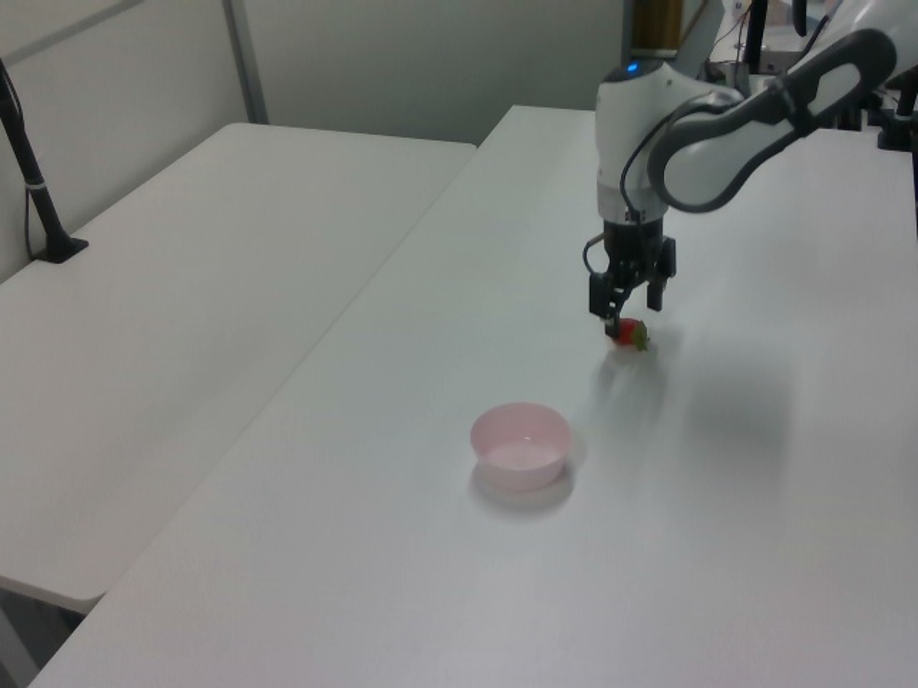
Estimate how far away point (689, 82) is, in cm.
98.7
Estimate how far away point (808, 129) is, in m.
0.875
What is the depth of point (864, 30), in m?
0.830
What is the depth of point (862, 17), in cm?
83.5
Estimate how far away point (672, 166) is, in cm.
92.0
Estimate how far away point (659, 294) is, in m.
1.195
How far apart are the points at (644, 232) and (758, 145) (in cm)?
21.4
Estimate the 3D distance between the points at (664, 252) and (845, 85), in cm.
36.0
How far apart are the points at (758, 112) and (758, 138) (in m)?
0.026
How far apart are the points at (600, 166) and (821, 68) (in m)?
0.285
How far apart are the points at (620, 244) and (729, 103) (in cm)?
21.3
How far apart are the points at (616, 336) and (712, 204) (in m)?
0.275
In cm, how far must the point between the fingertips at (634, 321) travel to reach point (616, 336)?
4.8
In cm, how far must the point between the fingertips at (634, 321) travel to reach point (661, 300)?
4.9
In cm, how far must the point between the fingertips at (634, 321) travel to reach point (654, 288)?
5.3
